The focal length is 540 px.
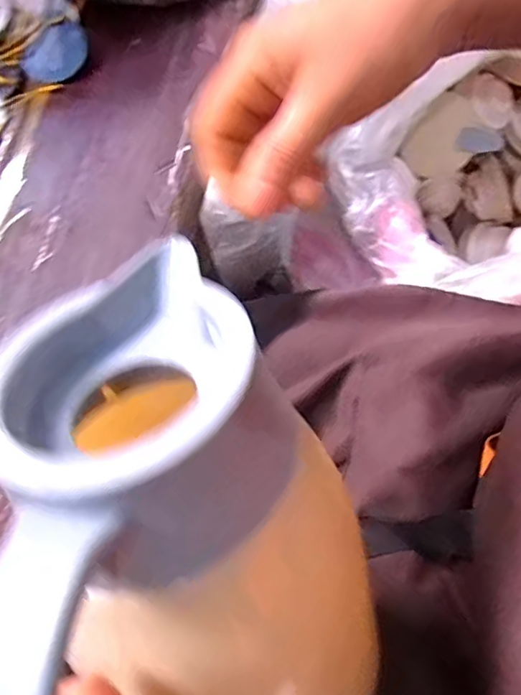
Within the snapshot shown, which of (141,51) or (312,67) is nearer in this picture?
(312,67)

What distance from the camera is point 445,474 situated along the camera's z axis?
15.27 inches

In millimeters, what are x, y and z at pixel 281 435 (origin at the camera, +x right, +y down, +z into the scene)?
(7, 29, 176)

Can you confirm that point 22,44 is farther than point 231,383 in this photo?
Yes

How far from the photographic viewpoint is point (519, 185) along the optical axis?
0.657m

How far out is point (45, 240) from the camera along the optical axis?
0.378m

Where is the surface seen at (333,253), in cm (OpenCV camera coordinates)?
(7.5, -9.6, 55.4)

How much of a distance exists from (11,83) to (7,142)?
0.045 m

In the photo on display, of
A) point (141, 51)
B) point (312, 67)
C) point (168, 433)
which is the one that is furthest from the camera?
point (141, 51)

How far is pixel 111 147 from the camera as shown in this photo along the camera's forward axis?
39.1 cm

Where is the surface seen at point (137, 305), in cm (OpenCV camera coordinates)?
(-4.6, -1.6, 20.3)

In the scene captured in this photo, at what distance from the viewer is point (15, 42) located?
39.9cm

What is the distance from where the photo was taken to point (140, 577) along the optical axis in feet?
0.498

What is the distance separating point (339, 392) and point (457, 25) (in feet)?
0.844

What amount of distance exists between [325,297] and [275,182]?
0.244 m

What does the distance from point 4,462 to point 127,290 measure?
0.273 ft

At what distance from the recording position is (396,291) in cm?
48.2

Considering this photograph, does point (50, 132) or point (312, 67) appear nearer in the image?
point (312, 67)

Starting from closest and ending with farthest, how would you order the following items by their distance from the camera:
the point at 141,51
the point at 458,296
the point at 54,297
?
the point at 54,297, the point at 141,51, the point at 458,296

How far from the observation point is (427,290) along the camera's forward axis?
47.5 cm

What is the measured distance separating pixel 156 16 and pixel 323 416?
0.328 meters

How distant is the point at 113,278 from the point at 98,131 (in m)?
0.242

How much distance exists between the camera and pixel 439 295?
465 mm
